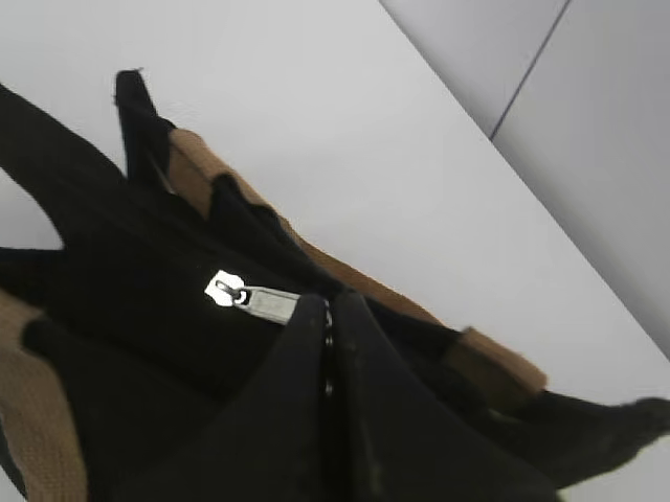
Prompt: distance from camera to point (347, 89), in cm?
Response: 45.3 centimetres

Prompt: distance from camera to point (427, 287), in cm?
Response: 35.4 centimetres

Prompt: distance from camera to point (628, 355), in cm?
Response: 34.1 centimetres

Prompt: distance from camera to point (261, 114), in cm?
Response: 42.7 centimetres

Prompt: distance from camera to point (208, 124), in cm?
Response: 41.6 centimetres

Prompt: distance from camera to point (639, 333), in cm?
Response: 35.1 centimetres

